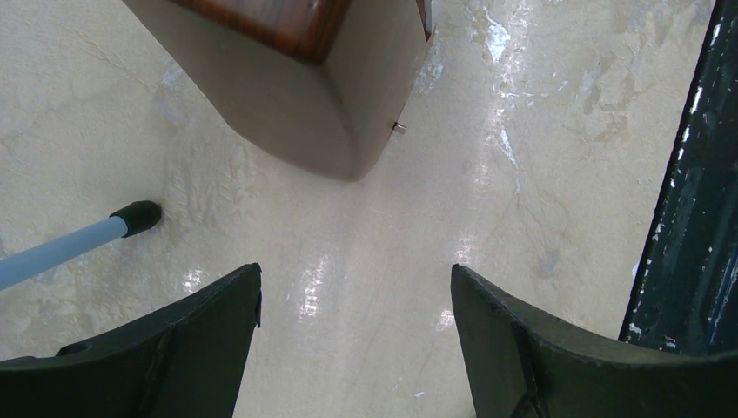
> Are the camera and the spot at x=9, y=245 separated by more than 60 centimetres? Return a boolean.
False
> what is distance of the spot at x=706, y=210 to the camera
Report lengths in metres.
~0.266 metres.
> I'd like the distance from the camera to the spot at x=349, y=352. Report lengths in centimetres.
~27.5 centimetres.
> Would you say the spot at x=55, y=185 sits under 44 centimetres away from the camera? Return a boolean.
True
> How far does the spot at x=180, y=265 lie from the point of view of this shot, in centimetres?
~25.9 centimetres.
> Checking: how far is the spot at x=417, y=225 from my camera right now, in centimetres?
~26.2 centimetres.
